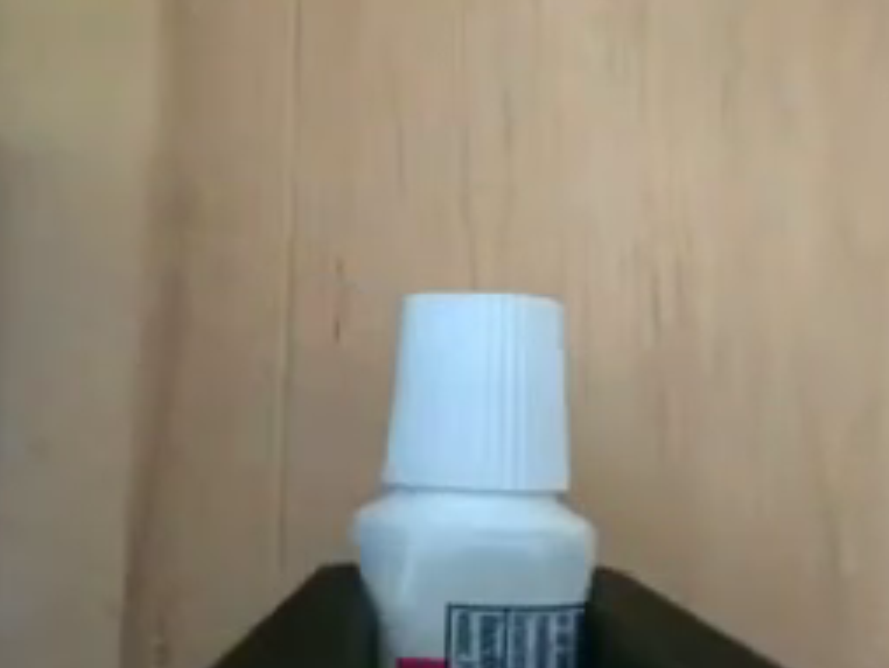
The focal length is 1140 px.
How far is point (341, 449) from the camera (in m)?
0.122
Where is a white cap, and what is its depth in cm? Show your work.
Location: (481, 424)
Opposite edges: (477, 295), (477, 487)
Size in pixels = 487 − 295 = 192 px
Physical size ≈ 1.7 cm
Depth = focal length × physical size / size in pixels = 1140 × 1.7 / 192 = 10.1 cm
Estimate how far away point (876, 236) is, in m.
0.118
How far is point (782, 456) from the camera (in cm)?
11.6
